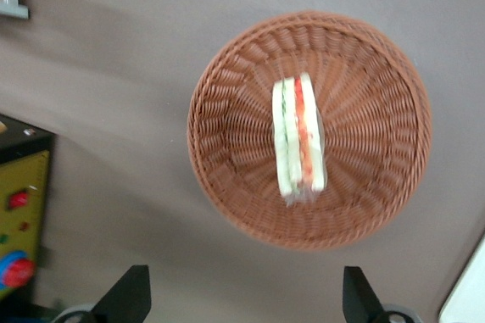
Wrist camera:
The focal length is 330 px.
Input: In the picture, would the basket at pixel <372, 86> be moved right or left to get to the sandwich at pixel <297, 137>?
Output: left
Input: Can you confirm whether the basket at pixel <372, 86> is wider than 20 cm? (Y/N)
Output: Y
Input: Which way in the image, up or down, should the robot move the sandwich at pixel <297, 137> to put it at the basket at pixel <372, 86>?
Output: up
